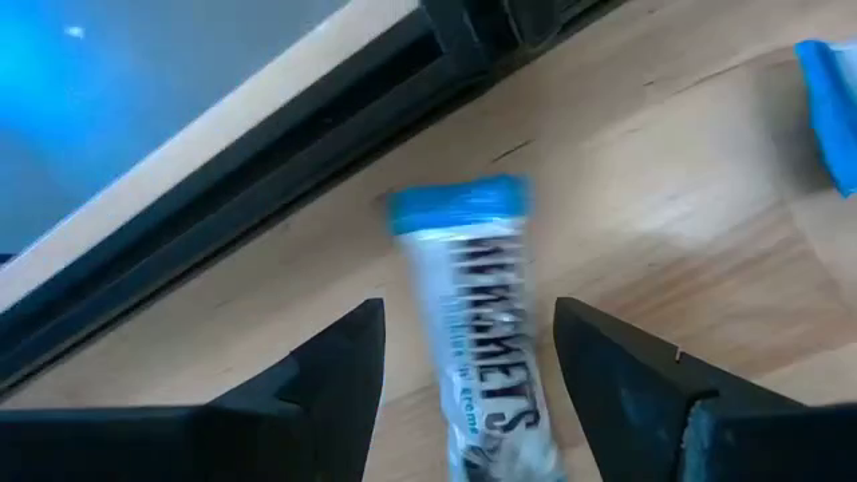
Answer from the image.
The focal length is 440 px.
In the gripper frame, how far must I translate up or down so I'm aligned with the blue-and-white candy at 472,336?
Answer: 6 mm down
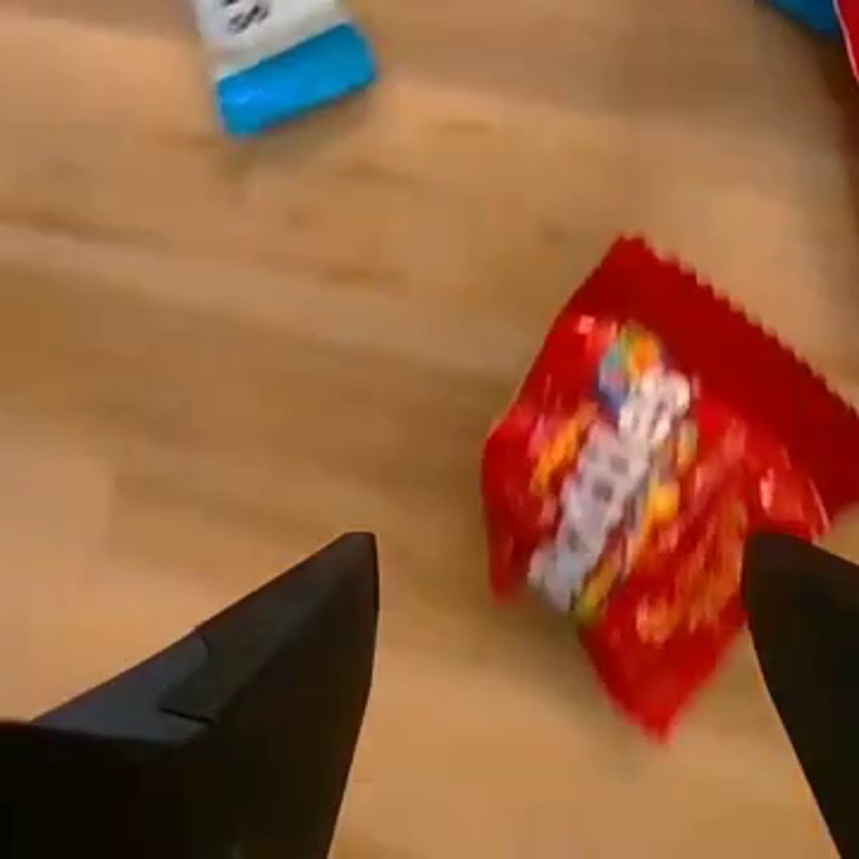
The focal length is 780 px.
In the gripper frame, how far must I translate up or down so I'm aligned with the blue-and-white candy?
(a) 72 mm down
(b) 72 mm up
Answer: b
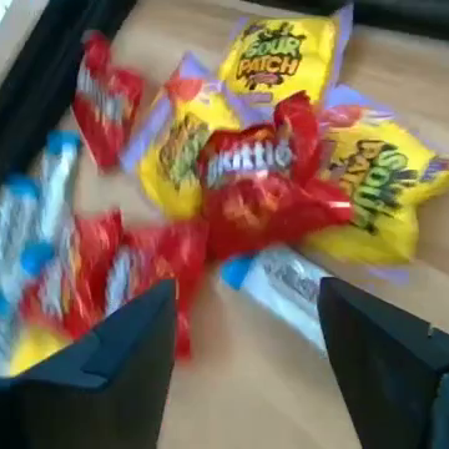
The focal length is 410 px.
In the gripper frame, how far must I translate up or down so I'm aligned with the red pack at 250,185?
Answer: 5 mm up
